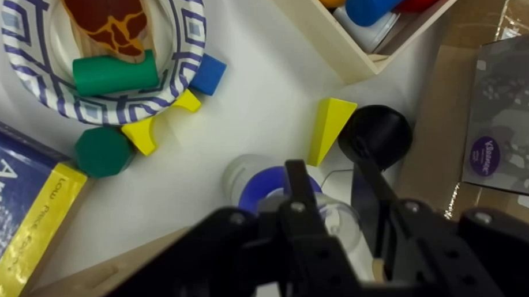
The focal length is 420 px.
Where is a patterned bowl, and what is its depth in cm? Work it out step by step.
Position in the image: (23, 37)
Edge pixels: (2, 29), (206, 29)
Apparent size = 206 - 2 = 204 px
Physical size ≈ 14.9 cm
Distance from the camera = focal length * physical size / apparent size = 420 * 14.9 / 204 = 30.7 cm
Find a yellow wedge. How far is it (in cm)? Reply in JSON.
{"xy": [330, 129], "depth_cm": 36.4}
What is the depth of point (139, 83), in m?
0.330
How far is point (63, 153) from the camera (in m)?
0.345
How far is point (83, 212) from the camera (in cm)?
35.9
